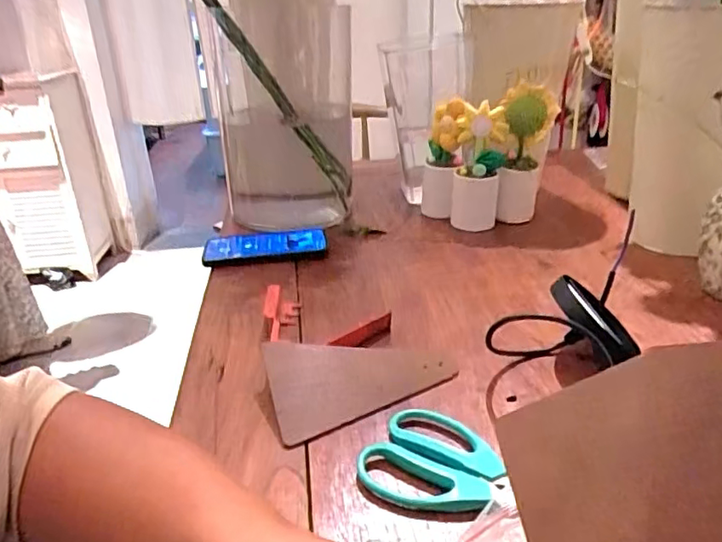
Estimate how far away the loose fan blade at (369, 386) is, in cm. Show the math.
Opposite edges: (273, 409), (455, 364)
Real span ≈ 15.7 cm
Span in the image = sqrt((455 - 273)^2 + (409 - 364)^2) = 187 px
Focal length ≈ 570 px
Distance from the camera = focal length * real span / span in the image = 570 * 15.7 / 187 = 47.9 cm
